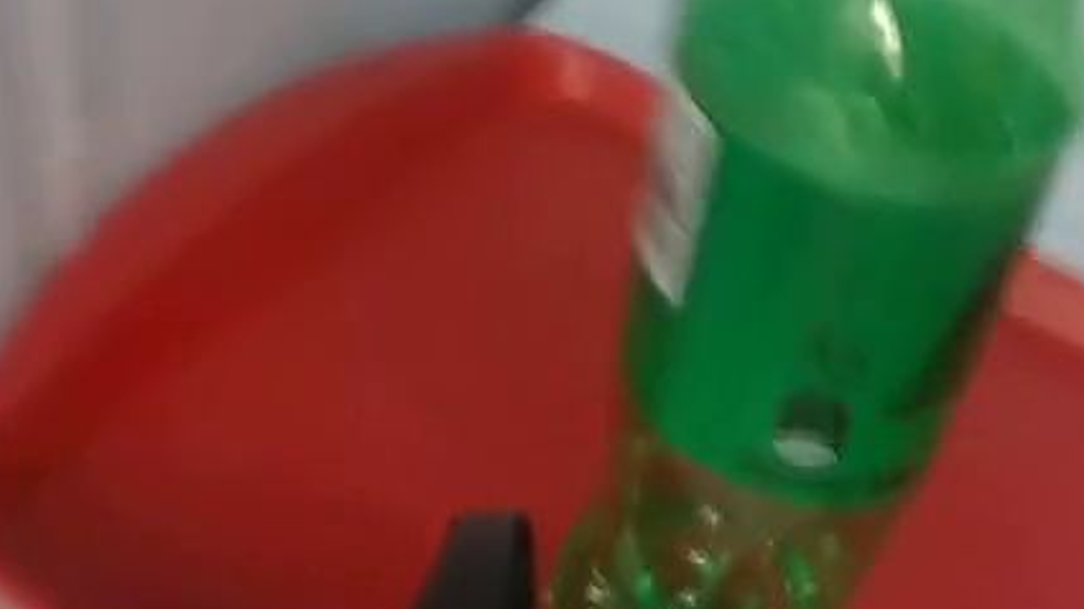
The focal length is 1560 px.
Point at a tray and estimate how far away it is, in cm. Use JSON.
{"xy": [202, 388], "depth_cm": 37.9}
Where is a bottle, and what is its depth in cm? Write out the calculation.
Pixel: (840, 207)
Opposite edges: (666, 114), (1045, 196)
Apparent size = sqrt((1045 - 666)**2 + (196 - 114)**2) = 388 px
Real size ~ 5.3 cm
Distance from the camera = focal length * real size / apparent size = 1560 * 5.3 / 388 = 21.3 cm
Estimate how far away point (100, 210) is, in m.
0.38
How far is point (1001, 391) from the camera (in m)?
0.42
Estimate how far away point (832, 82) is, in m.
0.20
